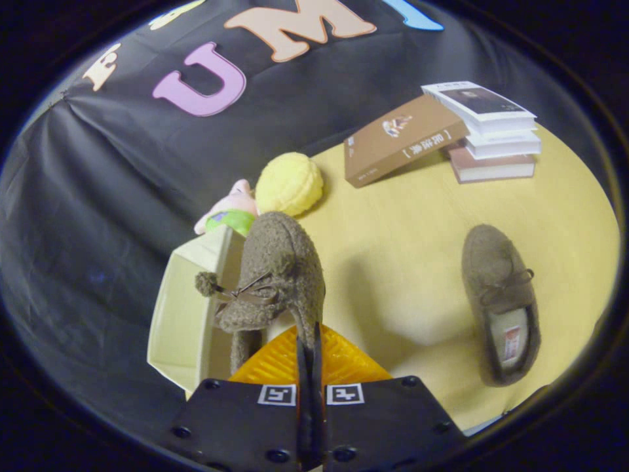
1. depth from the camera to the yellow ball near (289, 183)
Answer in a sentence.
It's roughly 407 millimeters from the lens.
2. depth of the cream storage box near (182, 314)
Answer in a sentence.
It's roughly 332 millimeters from the lens.
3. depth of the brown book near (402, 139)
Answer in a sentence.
It's roughly 331 millimeters from the lens.
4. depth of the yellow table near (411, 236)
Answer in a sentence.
It's roughly 317 millimeters from the lens.
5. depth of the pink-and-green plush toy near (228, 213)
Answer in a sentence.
It's roughly 476 millimeters from the lens.
